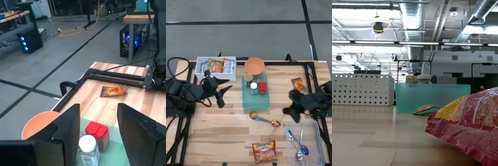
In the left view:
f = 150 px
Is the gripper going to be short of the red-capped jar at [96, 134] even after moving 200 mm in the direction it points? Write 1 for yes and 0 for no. 1
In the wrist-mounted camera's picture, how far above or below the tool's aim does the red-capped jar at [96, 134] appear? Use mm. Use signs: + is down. +235
